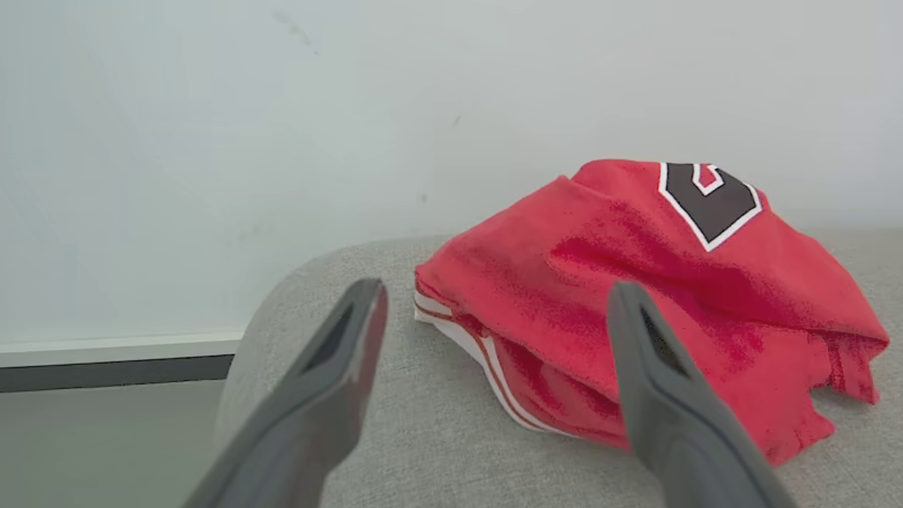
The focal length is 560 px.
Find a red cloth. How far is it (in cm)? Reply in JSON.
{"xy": [766, 311], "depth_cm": 23.0}
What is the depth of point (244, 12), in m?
0.499
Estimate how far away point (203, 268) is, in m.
0.626
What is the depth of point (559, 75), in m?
0.596
